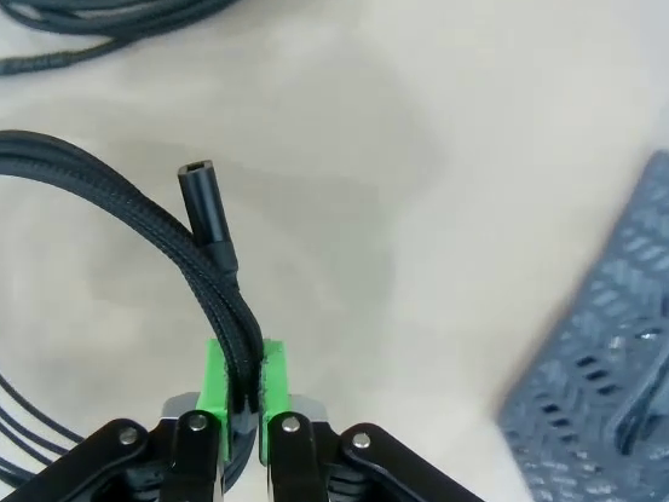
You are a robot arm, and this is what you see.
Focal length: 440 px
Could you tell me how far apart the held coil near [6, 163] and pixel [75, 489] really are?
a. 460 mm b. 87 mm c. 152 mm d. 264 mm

b

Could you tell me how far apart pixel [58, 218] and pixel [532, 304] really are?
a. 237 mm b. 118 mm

a

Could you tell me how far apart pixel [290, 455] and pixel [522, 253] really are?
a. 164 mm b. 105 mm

a

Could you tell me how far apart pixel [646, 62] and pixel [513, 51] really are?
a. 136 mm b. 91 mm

b

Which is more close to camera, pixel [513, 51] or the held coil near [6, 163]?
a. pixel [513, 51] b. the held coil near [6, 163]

b

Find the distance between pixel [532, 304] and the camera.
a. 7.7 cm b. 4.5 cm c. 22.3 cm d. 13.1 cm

c

